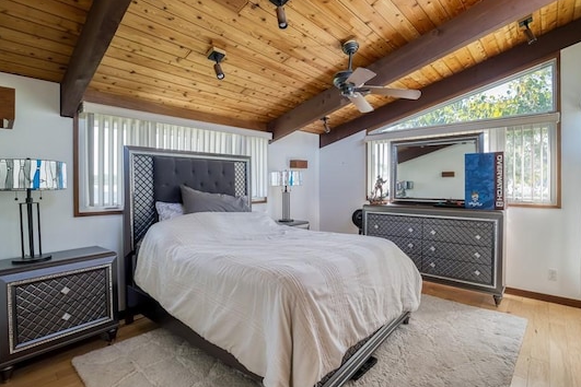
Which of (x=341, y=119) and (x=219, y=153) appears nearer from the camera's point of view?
(x=219, y=153)

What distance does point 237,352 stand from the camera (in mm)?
1824

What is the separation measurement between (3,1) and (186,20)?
3.74 feet

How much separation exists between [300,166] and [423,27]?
2784 millimetres

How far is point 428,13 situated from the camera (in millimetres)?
2808

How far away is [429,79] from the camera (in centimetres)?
404

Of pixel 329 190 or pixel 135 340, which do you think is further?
pixel 329 190

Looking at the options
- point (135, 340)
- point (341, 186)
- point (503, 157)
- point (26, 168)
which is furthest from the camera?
point (341, 186)

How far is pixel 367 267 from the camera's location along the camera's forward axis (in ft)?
7.19

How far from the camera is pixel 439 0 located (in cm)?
265

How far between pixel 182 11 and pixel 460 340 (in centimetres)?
356

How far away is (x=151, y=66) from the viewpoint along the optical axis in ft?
9.48

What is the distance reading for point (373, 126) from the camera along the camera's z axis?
4.90 metres

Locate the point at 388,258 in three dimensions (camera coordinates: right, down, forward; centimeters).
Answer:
(81, 53, 249)

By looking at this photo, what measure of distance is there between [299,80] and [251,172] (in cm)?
145

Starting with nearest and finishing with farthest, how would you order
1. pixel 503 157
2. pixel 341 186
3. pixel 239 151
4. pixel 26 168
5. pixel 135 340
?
pixel 26 168 < pixel 135 340 < pixel 503 157 < pixel 239 151 < pixel 341 186

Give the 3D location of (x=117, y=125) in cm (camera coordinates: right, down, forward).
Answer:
(-182, -72, 320)

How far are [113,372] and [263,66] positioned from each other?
9.95ft

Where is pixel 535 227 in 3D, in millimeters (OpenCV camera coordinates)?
(2898, 404, 3538)

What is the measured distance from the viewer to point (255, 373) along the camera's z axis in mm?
1735

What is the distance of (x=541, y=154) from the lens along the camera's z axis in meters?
3.51

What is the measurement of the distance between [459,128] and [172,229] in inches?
149
